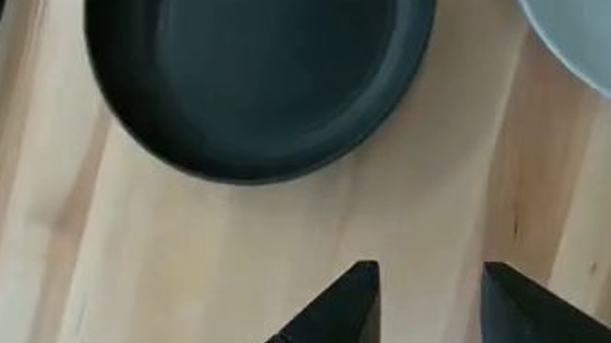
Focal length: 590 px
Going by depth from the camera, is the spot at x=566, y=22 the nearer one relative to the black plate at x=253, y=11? Yes.
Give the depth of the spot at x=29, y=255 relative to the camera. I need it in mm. I'd say 385 millimeters.
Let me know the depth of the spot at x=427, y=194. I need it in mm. The camera is 303 millimeters from the spot at x=427, y=194.
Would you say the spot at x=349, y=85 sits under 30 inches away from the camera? Yes.
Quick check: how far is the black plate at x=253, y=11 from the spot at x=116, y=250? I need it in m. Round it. My estimate is 0.16 meters.
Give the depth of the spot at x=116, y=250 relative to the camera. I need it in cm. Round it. It's 36 centimeters away.
